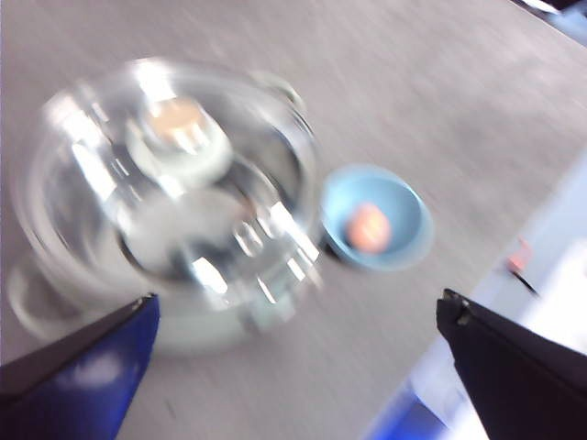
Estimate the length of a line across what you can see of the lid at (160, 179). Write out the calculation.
Physical span ≈ 23.6 cm
Edges: (19, 165), (316, 196)
Span in the image = √((316 − 19)² + (196 − 165)²) = 299 px
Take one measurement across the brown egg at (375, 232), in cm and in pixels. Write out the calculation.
Physical span ≈ 5.0 cm
Edges: (351, 220), (390, 239)
Span in the image = √((390 − 351)² + (239 − 220)²) = 43 px
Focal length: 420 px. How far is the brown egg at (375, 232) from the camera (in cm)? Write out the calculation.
Depth = focal length × physical span ÷ span in the image = 420 × 5.0 ÷ 43 = 48.8 cm
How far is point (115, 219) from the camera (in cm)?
39.8
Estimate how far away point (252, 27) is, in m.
0.65
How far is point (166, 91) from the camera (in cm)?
38.7
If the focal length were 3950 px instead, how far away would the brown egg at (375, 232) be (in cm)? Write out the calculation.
Depth = focal length × physical span ÷ span in the image = 3950 × 5.0 ÷ 43 = 459.3 cm
